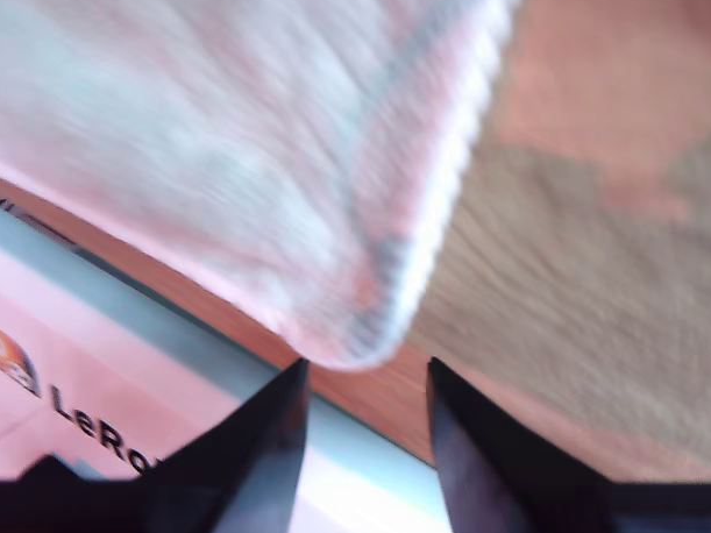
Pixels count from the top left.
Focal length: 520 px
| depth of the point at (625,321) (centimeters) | 11.0 |
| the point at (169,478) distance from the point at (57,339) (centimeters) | 20.0 |
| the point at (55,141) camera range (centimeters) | 17.2 |
